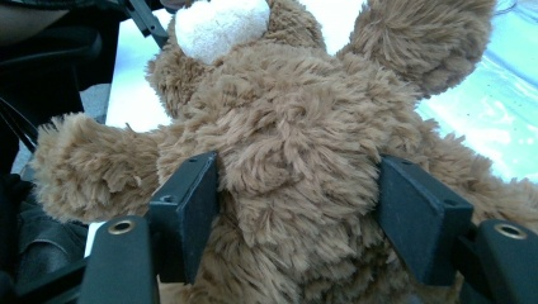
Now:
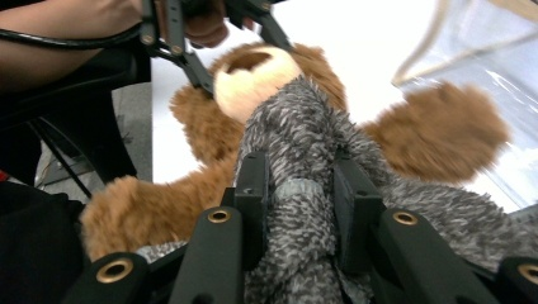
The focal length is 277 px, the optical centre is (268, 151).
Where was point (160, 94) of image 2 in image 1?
[123, 69]
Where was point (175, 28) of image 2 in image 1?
out of view
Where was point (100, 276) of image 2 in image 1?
on the gripper
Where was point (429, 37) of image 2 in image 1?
out of view
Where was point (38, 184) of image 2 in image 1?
hidden
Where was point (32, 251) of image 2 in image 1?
out of view
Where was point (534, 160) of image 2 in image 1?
[502, 122]
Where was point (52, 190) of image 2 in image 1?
hidden
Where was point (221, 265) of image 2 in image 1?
on the gripper
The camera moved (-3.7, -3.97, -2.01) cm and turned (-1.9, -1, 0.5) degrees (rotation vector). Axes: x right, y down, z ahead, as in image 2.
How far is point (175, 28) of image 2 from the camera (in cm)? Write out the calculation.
Same point in image 1: out of view, so can't triangulate
Depth: about 20.7 cm
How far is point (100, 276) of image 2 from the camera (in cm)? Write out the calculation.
Same point in image 1: it moves with the camera, so can't triangulate
Depth: about 5.2 cm
